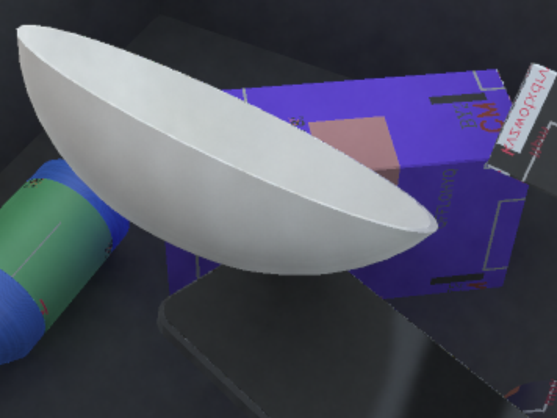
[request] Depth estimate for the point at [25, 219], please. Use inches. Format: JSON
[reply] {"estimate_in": 19.3}
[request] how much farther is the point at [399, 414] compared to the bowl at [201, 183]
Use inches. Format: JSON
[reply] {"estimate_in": 2.4}
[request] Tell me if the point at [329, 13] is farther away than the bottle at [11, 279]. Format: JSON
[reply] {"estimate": true}
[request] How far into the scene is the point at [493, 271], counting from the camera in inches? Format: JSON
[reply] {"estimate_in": 20.7}
